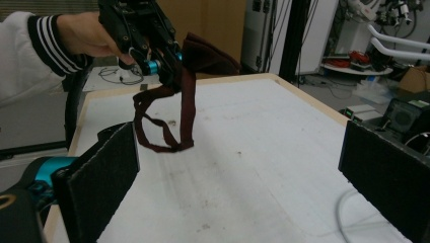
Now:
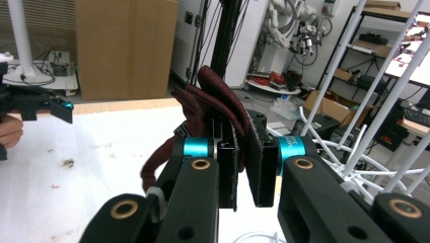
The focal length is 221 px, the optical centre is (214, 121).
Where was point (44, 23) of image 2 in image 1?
hidden
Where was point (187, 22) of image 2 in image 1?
[255, 10]
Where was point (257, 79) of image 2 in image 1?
[334, 62]
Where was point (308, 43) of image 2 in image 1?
[403, 9]
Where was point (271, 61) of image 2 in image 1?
[351, 39]
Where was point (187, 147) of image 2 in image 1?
moved
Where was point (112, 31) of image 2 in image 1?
[186, 29]
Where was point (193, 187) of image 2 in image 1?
on the gripper
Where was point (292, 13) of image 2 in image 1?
out of view
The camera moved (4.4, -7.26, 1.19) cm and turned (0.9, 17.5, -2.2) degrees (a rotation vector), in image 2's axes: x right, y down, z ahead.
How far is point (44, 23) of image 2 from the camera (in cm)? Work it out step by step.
Same point in image 1: hidden, so can't triangulate
Depth by eye ≈ 193.0 cm
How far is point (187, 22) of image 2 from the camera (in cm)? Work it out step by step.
Same point in image 1: (255, 10)
Lens distortion: small
With the camera's turn undone = (255, 10) rotated by (-0.9, -17.5, 2.2) degrees = (191, 16)
Parallax in y = 16 - 22 = -6 px, too small to triangulate
Depth by eye ≈ 229.9 cm
